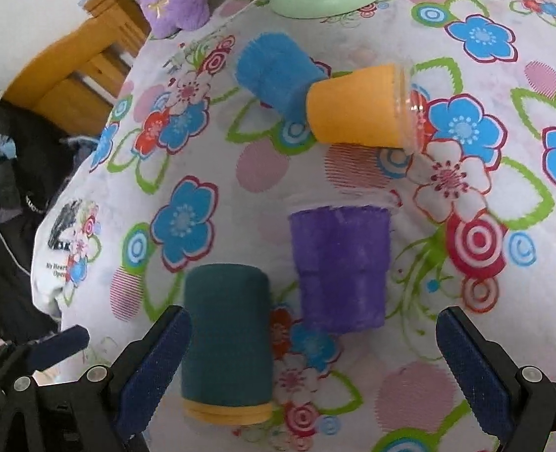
[request] Camera distance of pixel (161, 206)?
[reply] From where the picture was taken, pixel (161, 206) is about 0.312 m away.
[request] Looking at this photo, is pixel (152, 16) or pixel (476, 75) farther from where the picture was taken?
[reply] In this photo, of pixel (152, 16) and pixel (476, 75), the more distant one is pixel (152, 16).
[request] Figure out whether pixel (54, 176) or pixel (152, 440) is nearer the camera.
[reply] Between pixel (152, 440) and pixel (54, 176), the one that comes first in depth is pixel (152, 440).
